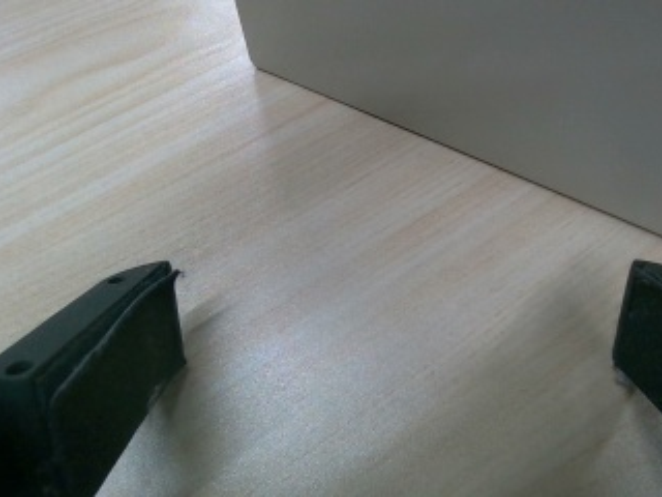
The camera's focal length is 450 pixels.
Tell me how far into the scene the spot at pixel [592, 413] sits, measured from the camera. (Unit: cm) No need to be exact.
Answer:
I'd say 9 cm.
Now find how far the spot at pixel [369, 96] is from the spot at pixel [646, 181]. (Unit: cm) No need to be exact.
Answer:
7 cm
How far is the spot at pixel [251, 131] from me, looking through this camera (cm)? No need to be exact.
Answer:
13 cm, roughly.
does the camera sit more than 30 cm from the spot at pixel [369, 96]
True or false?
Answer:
False
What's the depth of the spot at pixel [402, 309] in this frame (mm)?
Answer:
It's roughly 102 mm from the lens.
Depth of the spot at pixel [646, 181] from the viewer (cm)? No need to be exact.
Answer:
About 10 cm.
